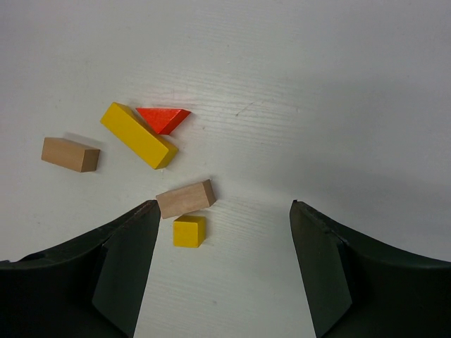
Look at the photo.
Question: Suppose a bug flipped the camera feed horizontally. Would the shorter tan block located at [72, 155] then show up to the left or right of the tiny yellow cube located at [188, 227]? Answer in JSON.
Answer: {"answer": "right"}

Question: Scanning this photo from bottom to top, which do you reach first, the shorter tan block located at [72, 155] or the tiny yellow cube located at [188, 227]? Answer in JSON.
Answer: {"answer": "the tiny yellow cube"}

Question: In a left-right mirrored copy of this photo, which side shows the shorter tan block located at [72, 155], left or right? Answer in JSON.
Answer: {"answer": "right"}

